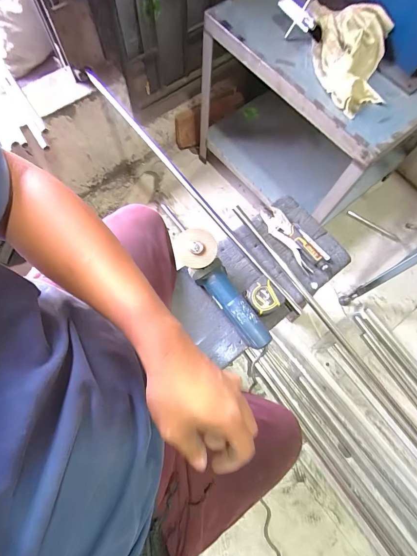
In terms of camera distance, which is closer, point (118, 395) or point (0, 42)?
point (118, 395)

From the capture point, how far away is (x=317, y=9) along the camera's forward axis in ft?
2.311

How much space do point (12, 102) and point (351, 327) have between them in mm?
1433

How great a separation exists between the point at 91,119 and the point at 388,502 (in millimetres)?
1541

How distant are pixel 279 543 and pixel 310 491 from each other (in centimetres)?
17.2

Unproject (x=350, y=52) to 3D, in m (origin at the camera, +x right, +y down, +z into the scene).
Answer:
(0.315, -0.498, 0.646)

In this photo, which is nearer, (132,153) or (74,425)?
(74,425)

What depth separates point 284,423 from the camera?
0.561 meters

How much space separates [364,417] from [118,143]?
133.6cm

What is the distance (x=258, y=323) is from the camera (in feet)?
1.923

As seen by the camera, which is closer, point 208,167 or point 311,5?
point 311,5

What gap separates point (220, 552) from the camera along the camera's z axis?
80.9cm

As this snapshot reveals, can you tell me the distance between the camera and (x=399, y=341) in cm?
103.7

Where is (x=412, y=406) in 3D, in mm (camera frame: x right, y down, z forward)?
(706, 447, 971)

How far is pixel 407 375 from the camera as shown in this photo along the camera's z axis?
0.999 m

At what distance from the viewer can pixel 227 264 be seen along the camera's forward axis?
69.5cm

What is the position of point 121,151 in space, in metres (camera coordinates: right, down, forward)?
(-0.357, -0.514, 1.155)

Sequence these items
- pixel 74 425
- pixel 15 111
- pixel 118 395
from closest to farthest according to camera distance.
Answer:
pixel 74 425 → pixel 118 395 → pixel 15 111

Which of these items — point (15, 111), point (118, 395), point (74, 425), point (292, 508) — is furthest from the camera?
point (15, 111)

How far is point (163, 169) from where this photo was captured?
3.984 feet

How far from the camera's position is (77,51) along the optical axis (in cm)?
90.1

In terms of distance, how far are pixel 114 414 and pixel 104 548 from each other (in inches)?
4.35

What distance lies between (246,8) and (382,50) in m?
0.365
